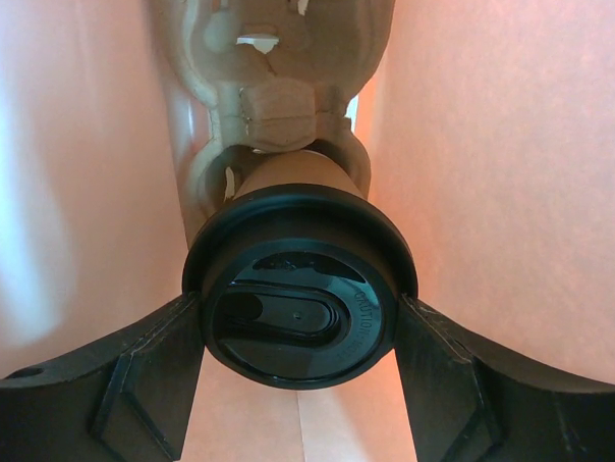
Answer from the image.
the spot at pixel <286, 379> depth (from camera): 15.0 cm
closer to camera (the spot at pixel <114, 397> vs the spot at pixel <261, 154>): The spot at pixel <114, 397>
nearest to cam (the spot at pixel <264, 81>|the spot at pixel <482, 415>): The spot at pixel <482, 415>
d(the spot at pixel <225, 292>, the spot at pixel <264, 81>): 10.7 cm
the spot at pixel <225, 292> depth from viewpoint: 13.0 cm
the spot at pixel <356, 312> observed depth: 13.2 cm
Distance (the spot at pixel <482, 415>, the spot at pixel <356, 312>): 6.1 cm
